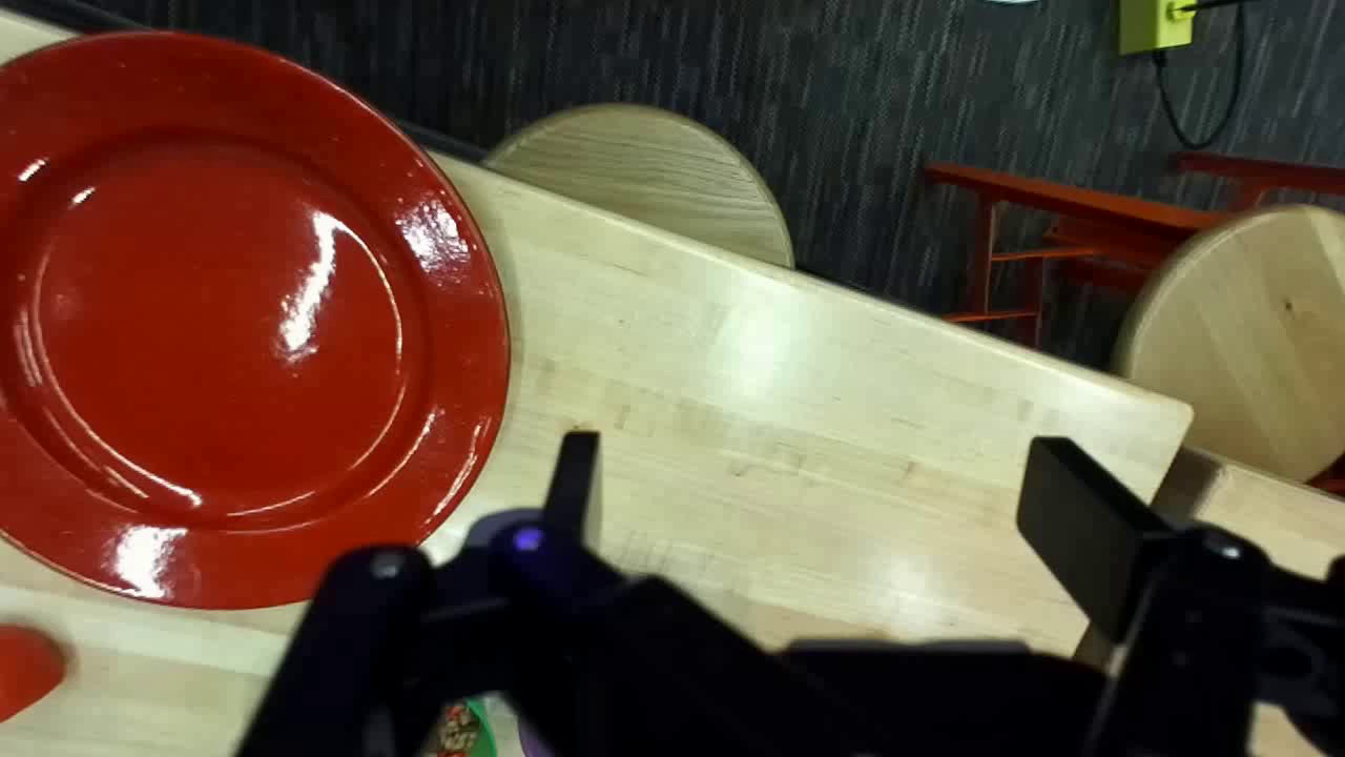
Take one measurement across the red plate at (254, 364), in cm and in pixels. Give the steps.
Real size ~ 25.4 cm
Edge pixels: (254, 48), (254, 606)
Size in the image = 606 - 48 = 558 px
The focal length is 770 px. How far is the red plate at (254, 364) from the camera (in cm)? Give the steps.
Depth = focal length * real size / size in the image = 770 * 25.4 / 558 = 35.1 cm
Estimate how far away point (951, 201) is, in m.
1.517
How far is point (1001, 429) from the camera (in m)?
0.442
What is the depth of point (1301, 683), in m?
0.113
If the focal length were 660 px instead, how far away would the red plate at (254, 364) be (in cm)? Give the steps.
Depth = focal length * real size / size in the image = 660 * 25.4 / 558 = 30.0 cm
